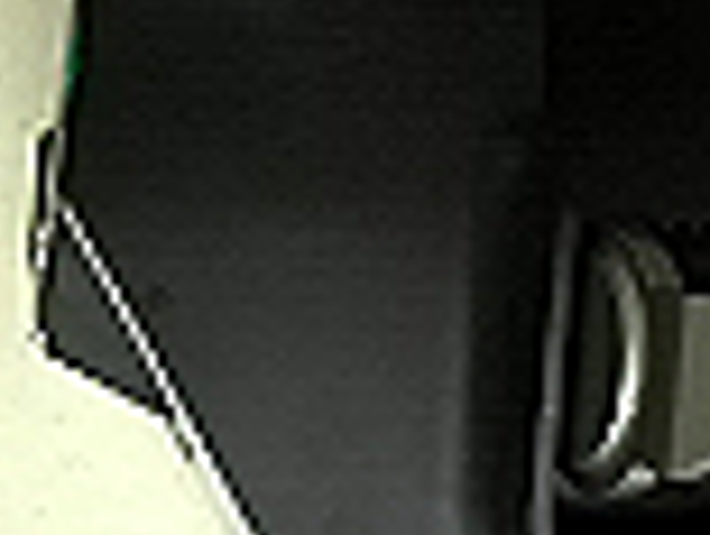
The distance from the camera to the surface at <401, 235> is 41.4 centimeters.
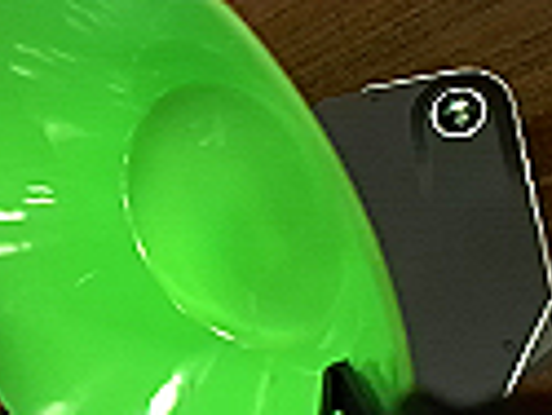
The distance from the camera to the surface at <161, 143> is 17.0 centimeters.
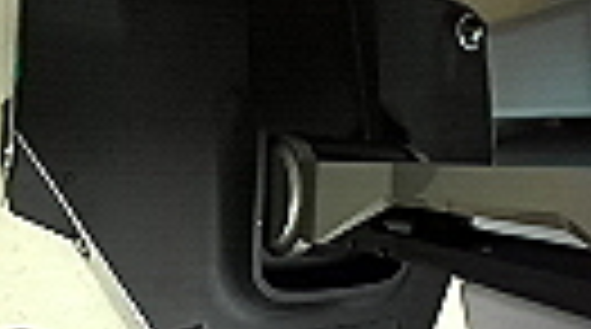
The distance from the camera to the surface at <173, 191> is 41.0 centimeters.
